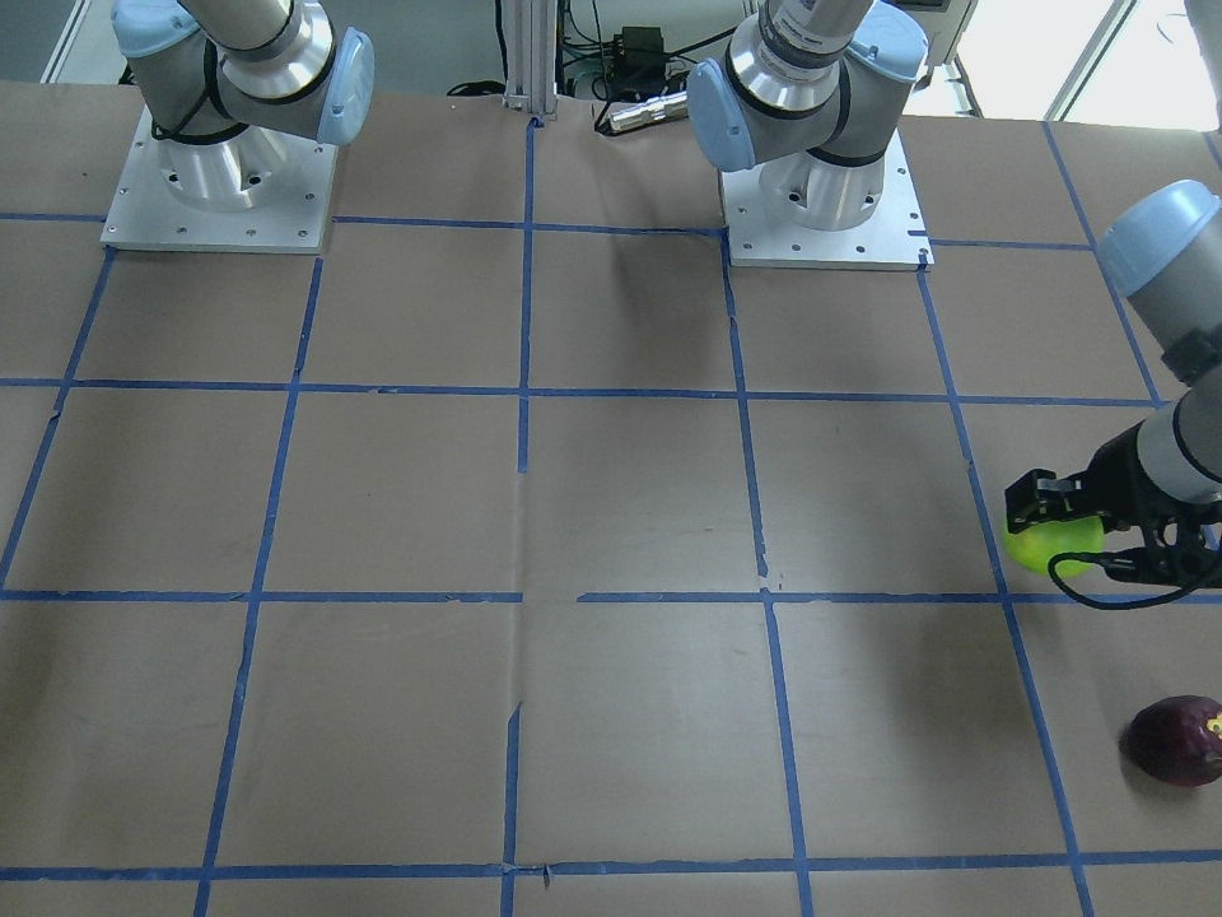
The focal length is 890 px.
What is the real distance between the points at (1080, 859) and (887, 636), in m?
0.237
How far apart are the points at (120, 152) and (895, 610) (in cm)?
107.0
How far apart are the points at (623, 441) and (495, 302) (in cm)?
23.4
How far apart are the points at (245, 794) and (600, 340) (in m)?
0.581
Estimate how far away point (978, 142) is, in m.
1.212
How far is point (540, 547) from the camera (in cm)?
87.8
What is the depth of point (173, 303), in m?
1.007
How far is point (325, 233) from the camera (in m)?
1.070
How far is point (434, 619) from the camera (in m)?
0.837
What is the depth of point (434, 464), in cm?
91.9
